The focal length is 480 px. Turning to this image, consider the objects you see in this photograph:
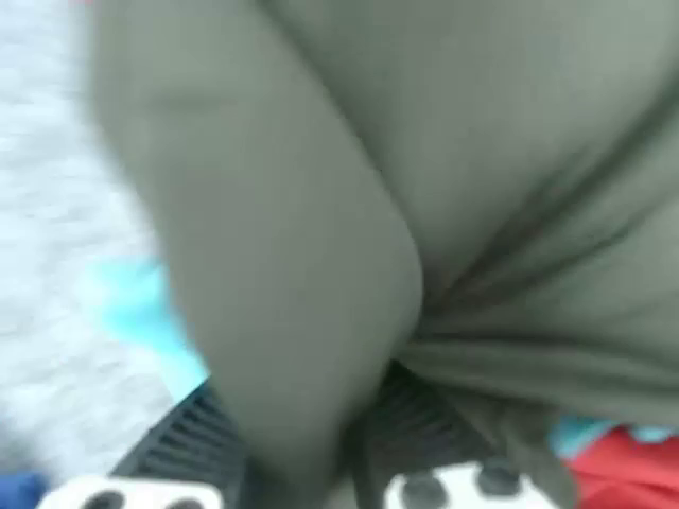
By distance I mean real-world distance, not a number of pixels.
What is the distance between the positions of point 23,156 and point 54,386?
0.307 feet

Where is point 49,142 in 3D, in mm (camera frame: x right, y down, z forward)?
(-108, -42, 180)

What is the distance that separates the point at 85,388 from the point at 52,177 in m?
0.09

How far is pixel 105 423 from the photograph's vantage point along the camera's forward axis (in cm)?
20.0

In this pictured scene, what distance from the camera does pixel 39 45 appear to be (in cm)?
17.2

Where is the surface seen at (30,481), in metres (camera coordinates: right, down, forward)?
(-0.126, 0.092, 0.195)

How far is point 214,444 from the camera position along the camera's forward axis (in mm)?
88

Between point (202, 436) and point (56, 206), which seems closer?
point (202, 436)

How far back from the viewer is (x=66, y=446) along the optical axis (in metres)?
0.20

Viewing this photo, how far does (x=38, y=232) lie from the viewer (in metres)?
0.19

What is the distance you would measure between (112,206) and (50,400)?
8.9 centimetres

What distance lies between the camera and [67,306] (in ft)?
0.63

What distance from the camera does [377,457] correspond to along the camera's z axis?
84mm

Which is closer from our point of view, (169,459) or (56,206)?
(169,459)

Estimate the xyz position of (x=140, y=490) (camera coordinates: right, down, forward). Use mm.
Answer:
(-30, 35, 72)

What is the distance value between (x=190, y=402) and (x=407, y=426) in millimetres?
44

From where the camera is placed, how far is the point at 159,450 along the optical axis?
8.5cm

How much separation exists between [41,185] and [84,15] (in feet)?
0.21

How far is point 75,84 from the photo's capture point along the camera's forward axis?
0.17m
